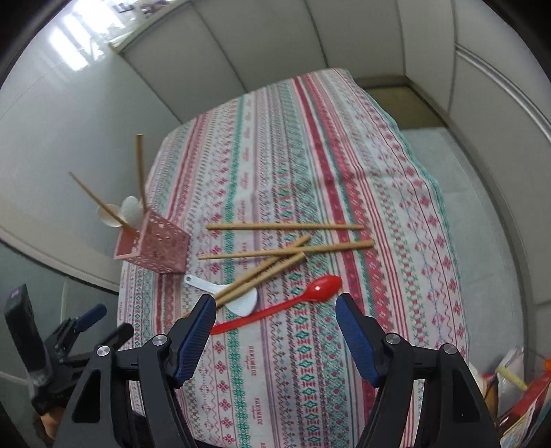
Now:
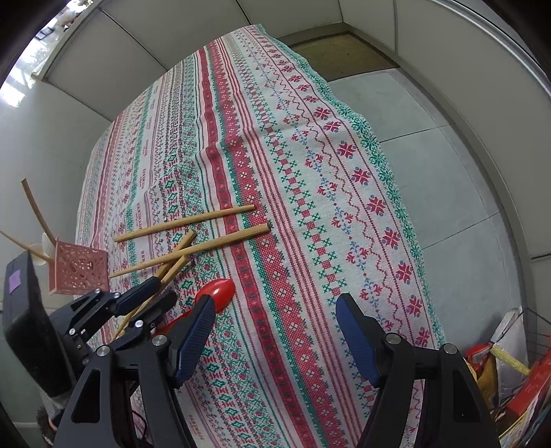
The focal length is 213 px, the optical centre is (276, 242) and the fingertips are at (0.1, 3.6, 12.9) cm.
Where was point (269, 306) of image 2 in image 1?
[367, 298]
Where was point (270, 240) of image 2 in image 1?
[373, 252]
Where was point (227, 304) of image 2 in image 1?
[332, 295]
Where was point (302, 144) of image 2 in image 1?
[398, 191]
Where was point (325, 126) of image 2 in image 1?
[414, 182]
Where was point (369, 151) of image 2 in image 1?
[438, 205]
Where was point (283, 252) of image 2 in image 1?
[381, 262]
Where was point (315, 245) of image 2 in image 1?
[402, 260]
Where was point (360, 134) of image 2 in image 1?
[434, 193]
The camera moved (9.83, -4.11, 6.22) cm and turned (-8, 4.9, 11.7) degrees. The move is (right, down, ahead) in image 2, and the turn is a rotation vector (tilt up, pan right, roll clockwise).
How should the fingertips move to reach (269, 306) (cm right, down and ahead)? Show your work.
In image 1: (367, 298)
Lens distortion: too large to triangulate
Depth by eye ≈ 17.3 cm
Right of the camera ≈ -0.6 cm
Down from the camera ≈ 5.4 cm
From the fingertips = (right, down, depth) - fingertips = (-0.6, 5.4, 17.3) - (0.1, 3.6, 12.9) = (-0.7, 1.8, 4.4) cm
Between the fingers? no
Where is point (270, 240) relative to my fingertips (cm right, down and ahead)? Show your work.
In image 1: (373, 252)
Lens distortion: too large to triangulate
Depth by eye ≈ 18.3 cm
Right of the camera = (x - centre x) × depth / focal length = (270 - 276) × 18.3 / 213 = -0.5 cm
Down from the camera = (y - centre y) × depth / focal length = (240 - 242) × 18.3 / 213 = -0.2 cm
From the fingertips = (right, down, depth) - fingertips = (-0.5, -0.2, 18.3) - (0.1, 3.6, 12.9) = (-0.6, -3.8, 5.4) cm
Between the fingers? no
